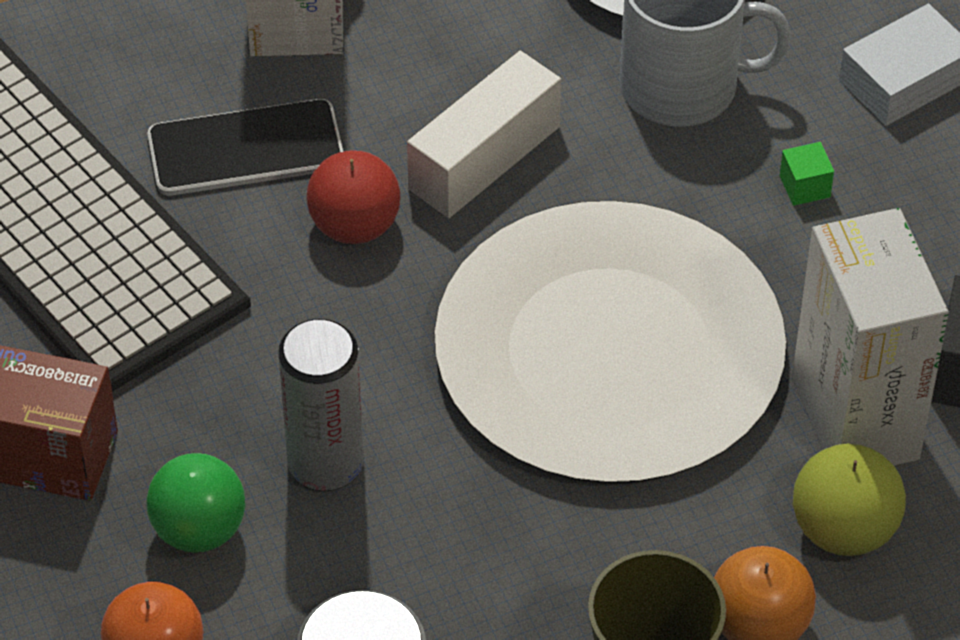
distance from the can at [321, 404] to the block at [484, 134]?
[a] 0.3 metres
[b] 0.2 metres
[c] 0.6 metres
a
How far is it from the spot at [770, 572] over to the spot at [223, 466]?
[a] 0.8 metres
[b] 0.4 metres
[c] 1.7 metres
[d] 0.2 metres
b
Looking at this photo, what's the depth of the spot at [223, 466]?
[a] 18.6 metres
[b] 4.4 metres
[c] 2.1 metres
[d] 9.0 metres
c
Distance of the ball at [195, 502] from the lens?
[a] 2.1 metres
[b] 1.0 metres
a
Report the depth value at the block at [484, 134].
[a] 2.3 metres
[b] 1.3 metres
a
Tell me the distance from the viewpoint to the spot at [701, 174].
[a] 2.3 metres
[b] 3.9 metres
a
